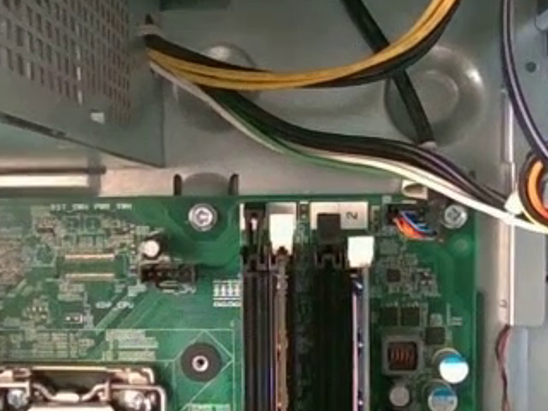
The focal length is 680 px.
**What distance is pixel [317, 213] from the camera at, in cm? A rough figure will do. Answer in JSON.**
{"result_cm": 19}

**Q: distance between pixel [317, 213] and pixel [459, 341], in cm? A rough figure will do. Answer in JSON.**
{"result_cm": 6}

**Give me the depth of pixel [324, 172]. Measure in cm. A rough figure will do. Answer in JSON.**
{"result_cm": 21}

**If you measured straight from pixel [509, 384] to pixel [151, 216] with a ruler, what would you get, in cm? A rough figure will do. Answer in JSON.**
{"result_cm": 12}

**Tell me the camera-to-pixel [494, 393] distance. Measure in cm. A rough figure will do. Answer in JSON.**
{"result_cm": 20}

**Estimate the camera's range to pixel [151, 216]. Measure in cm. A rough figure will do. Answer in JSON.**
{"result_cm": 20}

